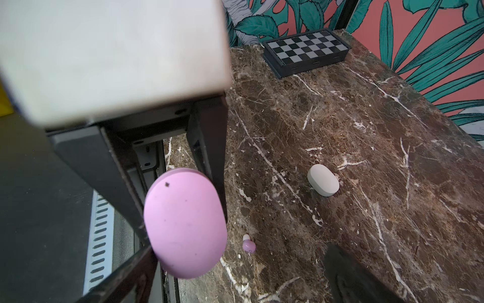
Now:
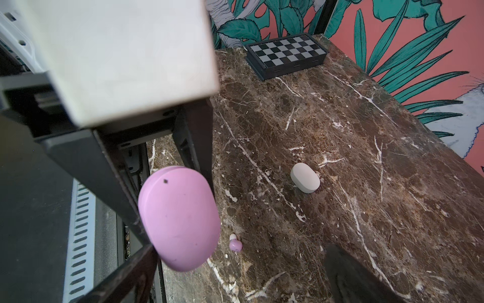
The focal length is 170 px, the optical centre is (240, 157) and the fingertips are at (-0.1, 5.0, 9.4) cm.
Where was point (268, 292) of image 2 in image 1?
[281, 296]
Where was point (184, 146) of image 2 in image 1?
[196, 146]
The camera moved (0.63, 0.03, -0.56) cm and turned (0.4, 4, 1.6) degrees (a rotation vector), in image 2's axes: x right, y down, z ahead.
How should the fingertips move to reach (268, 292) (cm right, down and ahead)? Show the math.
In image 1: (281, 296)
Lens distortion: small
Without the rotation = (281, 296) rotated by (-0.4, -4, -1.6) degrees = (273, 295)
Parallax in x = 273 - 268 = 5 px, too small to triangulate
Estimated depth ≈ 26.0 cm
Right of the camera ≈ 4.3 cm
Down from the camera ≈ 19.3 cm
Offset = (right, down, depth) - fingertips = (4.3, 19.3, 26.0) - (-0.1, 5.0, 9.4) = (4.4, 14.3, 16.6) cm
Would the fingertips close on that exact spot? no
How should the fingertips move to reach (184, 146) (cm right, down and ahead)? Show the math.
In image 1: (196, 146)
Lens distortion: small
Without the rotation = (196, 146) rotated by (-0.4, -4, -1.6) degrees = (183, 148)
Parallax in y = 148 - 146 = 2 px, too small to triangulate
Estimated depth ≈ 13.3 cm
Right of the camera = (x - centre x) × depth / focal length = (184 - 240) × 13.3 / 170 = -4.4 cm
Down from the camera = (y - centre y) × depth / focal length = (146 - 157) × 13.3 / 170 = -0.9 cm
Offset = (right, down, depth) - fingertips = (-4.4, -0.9, 13.3) - (-0.1, 5.0, 9.4) = (-4.3, -5.9, 3.9) cm
Would the fingertips close on that exact spot? no
